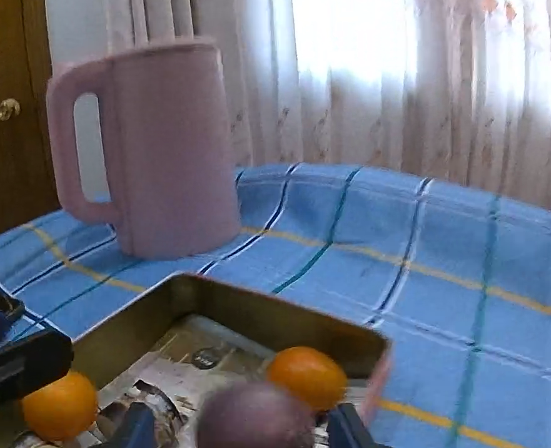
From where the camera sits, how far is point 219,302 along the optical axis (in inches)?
9.54

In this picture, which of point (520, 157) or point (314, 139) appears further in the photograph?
point (520, 157)

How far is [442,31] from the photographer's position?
3.701ft

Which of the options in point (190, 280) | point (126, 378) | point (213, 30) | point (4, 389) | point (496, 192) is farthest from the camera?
point (496, 192)

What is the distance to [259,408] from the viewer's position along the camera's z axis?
126 mm

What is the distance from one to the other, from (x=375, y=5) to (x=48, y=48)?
3.156 feet

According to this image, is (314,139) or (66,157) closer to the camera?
(66,157)

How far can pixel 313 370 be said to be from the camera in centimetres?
17.8

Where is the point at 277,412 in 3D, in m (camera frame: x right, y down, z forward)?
(0.002, 0.067, 0.126)

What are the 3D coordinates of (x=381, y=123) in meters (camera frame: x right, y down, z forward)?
(0.347, -0.340, 1.205)

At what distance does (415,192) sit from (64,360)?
1.135 ft

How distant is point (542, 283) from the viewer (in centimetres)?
27.7

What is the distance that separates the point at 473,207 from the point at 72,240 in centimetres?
42.5

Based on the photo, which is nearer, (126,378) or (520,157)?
(126,378)

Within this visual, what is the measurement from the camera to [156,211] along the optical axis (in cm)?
35.9

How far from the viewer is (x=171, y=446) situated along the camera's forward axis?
0.541 ft

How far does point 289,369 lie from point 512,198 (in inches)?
75.44

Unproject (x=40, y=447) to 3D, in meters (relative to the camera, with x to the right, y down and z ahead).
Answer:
(-0.105, 0.094, 0.126)

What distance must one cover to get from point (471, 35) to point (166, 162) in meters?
1.415

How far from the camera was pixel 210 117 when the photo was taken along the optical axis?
35.9 centimetres

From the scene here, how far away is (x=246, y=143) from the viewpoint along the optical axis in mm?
1026

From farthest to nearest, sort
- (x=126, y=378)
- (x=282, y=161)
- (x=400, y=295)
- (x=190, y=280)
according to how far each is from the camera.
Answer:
(x=282, y=161) → (x=400, y=295) → (x=190, y=280) → (x=126, y=378)

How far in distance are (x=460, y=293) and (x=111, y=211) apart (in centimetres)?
33.3
